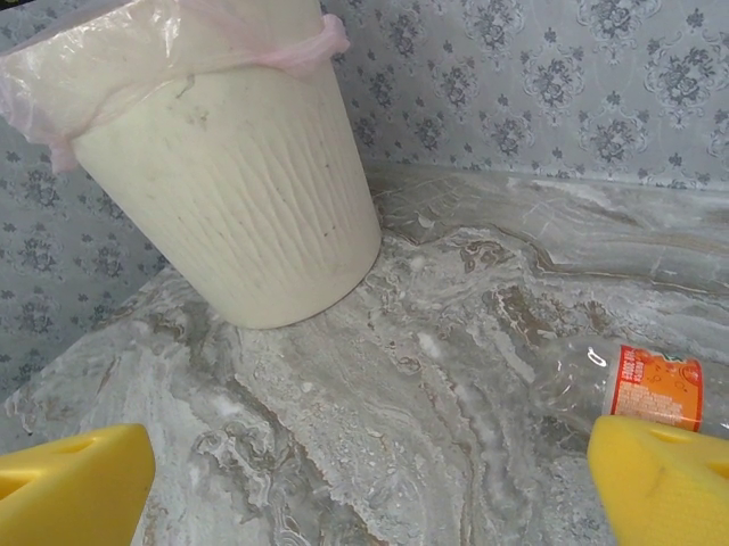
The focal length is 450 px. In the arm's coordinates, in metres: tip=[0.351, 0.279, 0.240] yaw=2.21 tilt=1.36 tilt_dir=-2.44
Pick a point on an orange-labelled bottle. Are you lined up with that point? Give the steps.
Orange-labelled bottle: pixel (652, 387)
Going straight down, the gripper lands: below the image
Error right in the image ≈ 0.115 m
Error up in the image ≈ 0.101 m
Image right, in the arm's axes = (cos(yaw), sin(yaw)) = (cos(2.21), sin(2.21)) = (-0.597, 0.803)
Image up, in the arm's axes = (-sin(yaw), cos(yaw)) = (-0.803, -0.597)
Move = error right × image right + error up × image up = 0.115 × (-0.597, 0.803) + 0.101 × (-0.803, -0.597) = (-0.150, 0.032) m
Target = tip + move = (0.351, 0.279) + (-0.150, 0.032) = (0.201, 0.311) m
Distance to move = √((-0.150)² + 0.032²) = 0.153 m
Lined up (within 0.02 m)? 0.153 ≥ 0.02, so no
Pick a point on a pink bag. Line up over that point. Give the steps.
Pink bag: pixel (308, 34)
Going straight down, the gripper lands: below the image
Error right in the image ≈ -0.032 m
Error up in the image ≈ 0.330 m
Image right, in the arm's axes = (cos(yaw), sin(yaw)) = (cos(2.21), sin(2.21)) = (-0.597, 0.803)
Image up, in the arm's axes = (-sin(yaw), cos(yaw)) = (-0.803, -0.597)
Move = error right × image right + error up × image up = -0.032 × (-0.597, 0.803) + 0.330 × (-0.803, -0.597) = (-0.246, -0.223) m
Target = tip + move = (0.351, 0.279) + (-0.246, -0.223) = (0.105, 0.056) m
Distance to move = √((-0.246)² + (-0.223)²) = 0.332 m
Lined up already (within 0.02 m)? 0.332 ≥ 0.02, so no
